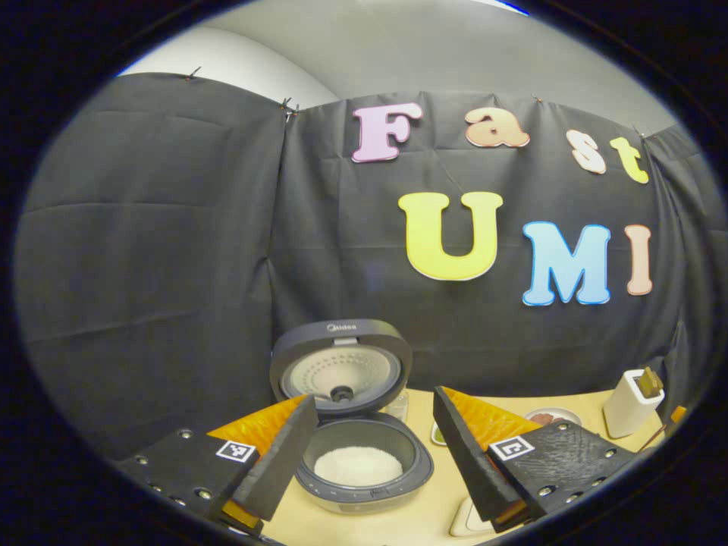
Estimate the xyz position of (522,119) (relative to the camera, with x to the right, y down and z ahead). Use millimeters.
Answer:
(597, -686, 597)

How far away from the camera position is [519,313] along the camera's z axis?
64.3 centimetres

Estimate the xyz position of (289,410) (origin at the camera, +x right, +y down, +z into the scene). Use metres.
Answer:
(-0.043, 0.086, 0.110)

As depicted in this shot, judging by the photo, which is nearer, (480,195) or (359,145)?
(480,195)

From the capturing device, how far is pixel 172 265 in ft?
1.896

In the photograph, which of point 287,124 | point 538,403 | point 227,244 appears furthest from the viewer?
point 287,124

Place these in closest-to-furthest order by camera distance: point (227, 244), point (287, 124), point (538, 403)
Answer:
point (538, 403) < point (227, 244) < point (287, 124)

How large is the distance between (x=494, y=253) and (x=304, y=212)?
0.698 meters

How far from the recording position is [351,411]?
37.3 cm

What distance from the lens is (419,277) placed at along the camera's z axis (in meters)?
0.756

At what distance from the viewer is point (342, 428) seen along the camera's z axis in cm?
36.1

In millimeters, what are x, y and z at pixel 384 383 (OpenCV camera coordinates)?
(34, 217, 380)

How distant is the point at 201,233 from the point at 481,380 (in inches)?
43.30

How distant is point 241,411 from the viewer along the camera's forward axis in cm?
70.8

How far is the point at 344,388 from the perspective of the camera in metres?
0.376

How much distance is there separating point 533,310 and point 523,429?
2.395ft

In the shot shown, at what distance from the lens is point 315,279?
0.880 metres

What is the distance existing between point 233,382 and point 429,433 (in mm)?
694

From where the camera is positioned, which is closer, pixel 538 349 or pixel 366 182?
pixel 538 349

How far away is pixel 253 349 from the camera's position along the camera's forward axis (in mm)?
818

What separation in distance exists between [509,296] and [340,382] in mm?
585

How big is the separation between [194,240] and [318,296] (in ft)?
1.651

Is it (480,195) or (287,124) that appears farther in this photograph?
(287,124)
